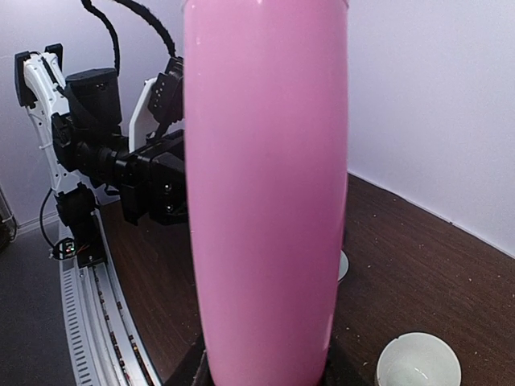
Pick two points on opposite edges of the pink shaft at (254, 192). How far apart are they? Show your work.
Actual span ≈ 3.4 cm
Edges: (188, 192), (345, 192)
Span in the image = 345 − 188 = 157 px
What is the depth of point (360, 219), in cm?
62.0
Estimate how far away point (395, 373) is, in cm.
28.0
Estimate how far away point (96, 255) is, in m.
0.508
